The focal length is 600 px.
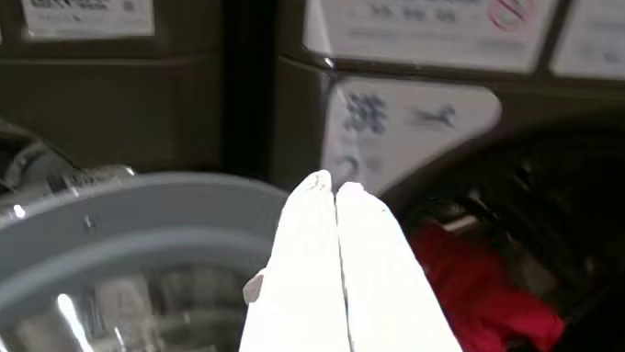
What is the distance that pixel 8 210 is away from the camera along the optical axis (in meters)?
0.358

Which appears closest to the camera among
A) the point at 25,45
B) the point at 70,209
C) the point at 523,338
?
the point at 70,209

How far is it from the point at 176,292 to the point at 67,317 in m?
0.077

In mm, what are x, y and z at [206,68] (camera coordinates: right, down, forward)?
(-95, -94, 546)

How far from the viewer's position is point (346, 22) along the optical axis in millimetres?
508

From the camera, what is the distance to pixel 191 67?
0.536 m

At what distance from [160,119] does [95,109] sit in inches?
2.26

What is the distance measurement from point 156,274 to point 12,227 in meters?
0.108

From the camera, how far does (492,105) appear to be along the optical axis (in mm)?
558

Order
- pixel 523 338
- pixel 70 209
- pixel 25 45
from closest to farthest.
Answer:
pixel 70 209
pixel 25 45
pixel 523 338

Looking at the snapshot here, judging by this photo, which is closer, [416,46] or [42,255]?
[42,255]

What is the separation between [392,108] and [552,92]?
0.458 ft

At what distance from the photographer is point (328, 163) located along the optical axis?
1.930 ft

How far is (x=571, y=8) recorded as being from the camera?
50.9 cm

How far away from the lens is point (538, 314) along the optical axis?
35.63 inches

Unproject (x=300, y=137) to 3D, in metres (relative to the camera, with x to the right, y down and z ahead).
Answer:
(-0.013, -0.035, 0.579)

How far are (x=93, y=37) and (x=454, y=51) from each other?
0.298 m

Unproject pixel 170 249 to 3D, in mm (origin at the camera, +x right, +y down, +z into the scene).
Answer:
(-102, 53, 426)

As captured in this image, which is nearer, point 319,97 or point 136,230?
point 136,230

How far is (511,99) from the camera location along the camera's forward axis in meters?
0.555

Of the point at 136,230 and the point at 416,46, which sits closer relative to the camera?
the point at 136,230

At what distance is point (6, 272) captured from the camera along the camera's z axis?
36.9cm

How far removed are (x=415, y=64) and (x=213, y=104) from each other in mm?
186
